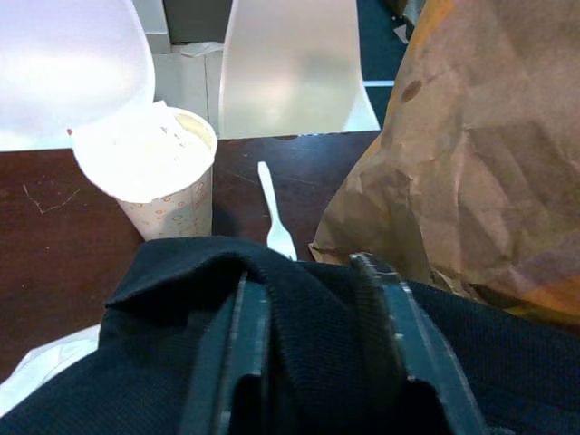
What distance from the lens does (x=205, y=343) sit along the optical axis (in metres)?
0.07

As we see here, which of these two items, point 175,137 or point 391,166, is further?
point 175,137

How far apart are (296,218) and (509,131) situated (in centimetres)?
30.5

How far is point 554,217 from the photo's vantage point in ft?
0.40

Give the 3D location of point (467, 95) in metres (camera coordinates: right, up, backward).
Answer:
(0.075, 0.052, -0.158)

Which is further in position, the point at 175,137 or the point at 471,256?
the point at 175,137

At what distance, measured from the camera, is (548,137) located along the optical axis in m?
0.12

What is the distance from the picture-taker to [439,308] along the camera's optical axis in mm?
105

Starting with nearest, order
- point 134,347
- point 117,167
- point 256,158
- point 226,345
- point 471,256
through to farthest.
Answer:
point 226,345, point 134,347, point 471,256, point 117,167, point 256,158

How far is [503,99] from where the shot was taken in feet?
0.46

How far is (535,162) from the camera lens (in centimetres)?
12.7

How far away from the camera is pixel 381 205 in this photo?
210mm

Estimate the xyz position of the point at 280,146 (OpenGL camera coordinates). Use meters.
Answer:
(-0.017, 0.093, -0.491)

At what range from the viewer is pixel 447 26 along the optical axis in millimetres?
167

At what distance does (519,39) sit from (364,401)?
0.14 m

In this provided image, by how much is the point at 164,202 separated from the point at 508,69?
0.764ft

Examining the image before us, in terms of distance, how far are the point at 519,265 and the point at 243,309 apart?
104mm

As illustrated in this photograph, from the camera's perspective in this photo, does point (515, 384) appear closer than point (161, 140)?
Yes

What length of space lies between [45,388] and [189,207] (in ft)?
0.72

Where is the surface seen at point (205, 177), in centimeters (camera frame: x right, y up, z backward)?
(-7.0, 3.1, -29.4)

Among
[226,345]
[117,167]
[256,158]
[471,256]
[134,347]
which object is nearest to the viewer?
[226,345]

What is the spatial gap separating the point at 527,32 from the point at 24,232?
1.518 ft

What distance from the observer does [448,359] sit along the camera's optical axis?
0.224 ft
